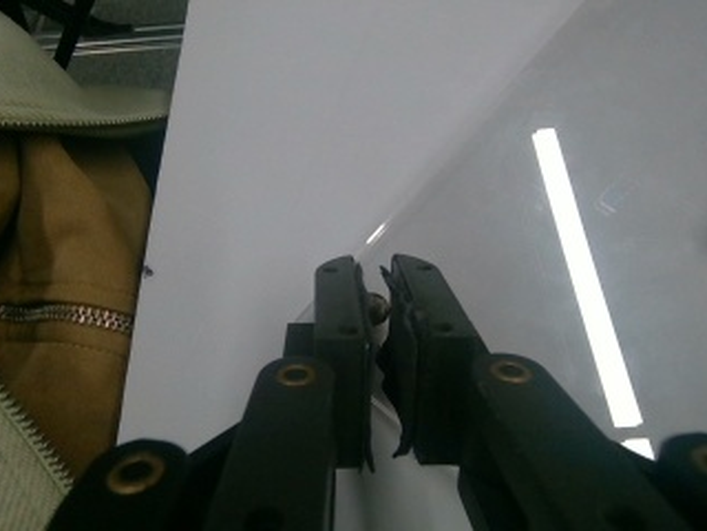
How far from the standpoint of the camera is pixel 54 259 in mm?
195

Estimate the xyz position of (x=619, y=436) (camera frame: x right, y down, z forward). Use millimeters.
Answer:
(61, 39, 113)

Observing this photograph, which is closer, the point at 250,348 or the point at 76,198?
the point at 250,348

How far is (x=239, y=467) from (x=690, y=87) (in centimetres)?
18.4

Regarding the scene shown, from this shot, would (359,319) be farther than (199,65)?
No

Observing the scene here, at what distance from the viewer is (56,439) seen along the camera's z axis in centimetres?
16.5

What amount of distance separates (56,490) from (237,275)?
93mm

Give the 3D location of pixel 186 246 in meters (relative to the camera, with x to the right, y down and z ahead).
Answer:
(-0.048, -0.005, 0.137)

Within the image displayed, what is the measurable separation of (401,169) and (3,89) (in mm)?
160

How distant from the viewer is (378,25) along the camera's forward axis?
17.9 cm

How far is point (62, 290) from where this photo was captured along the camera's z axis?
0.19 metres

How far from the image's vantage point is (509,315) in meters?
0.13

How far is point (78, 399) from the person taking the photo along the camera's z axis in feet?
0.57

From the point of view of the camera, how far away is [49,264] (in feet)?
0.64

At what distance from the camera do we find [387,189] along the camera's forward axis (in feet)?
0.48

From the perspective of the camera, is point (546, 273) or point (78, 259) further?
point (78, 259)

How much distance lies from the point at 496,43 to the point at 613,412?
0.13 metres

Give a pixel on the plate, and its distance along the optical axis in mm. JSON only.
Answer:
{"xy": [637, 167], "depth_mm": 148}
